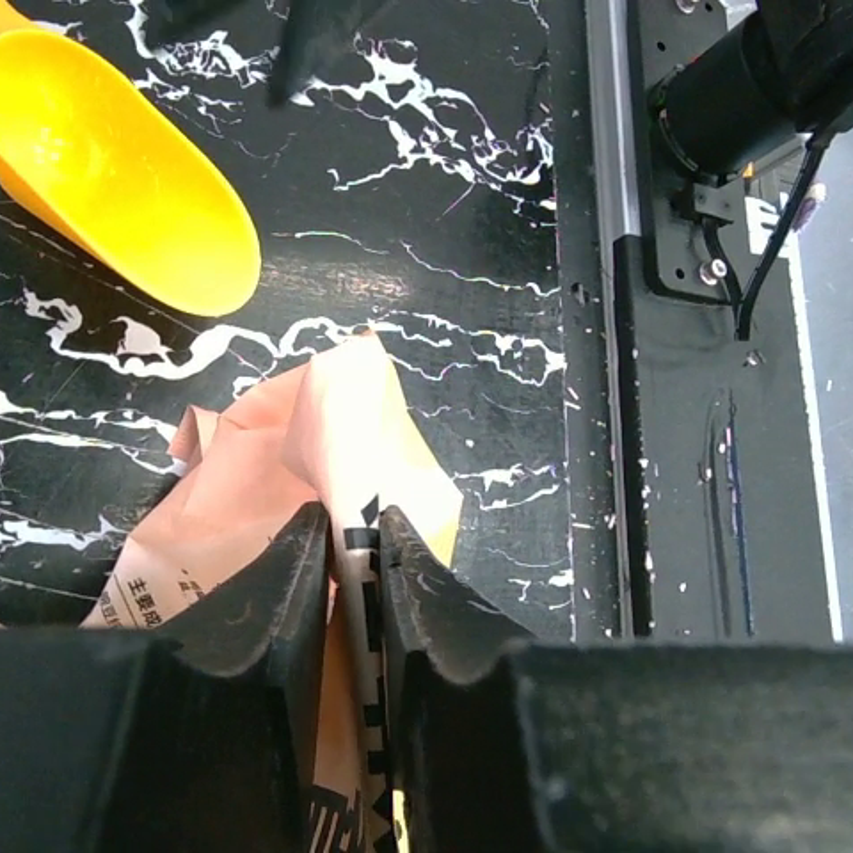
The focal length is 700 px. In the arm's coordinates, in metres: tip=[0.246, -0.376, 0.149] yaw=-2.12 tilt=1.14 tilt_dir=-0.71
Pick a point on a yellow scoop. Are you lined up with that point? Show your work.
Yellow scoop: at (75, 143)
Spot straight below the gripper: (350, 522)
Error right in the picture ≈ -0.076 m
Error up in the picture ≈ 0.151 m
Picture right, in the arm's axes = (cos(yaw), sin(yaw)) = (cos(-2.12), sin(-2.12)) = (-0.522, -0.853)
Picture up, in the arm's axes = (-sin(yaw), cos(yaw)) = (0.853, -0.522)
Move = error right * picture right + error up * picture up = -0.076 * (-0.522, -0.853) + 0.151 * (0.853, -0.522) = (0.168, -0.014) m
Goal = tip + move = (0.246, -0.376) + (0.168, -0.014) = (0.414, -0.390) m
Distance to move = sqrt(0.168^2 + (-0.014)^2) = 0.169 m
Lined up (within 0.02 m)? 0.169 >= 0.02, so no
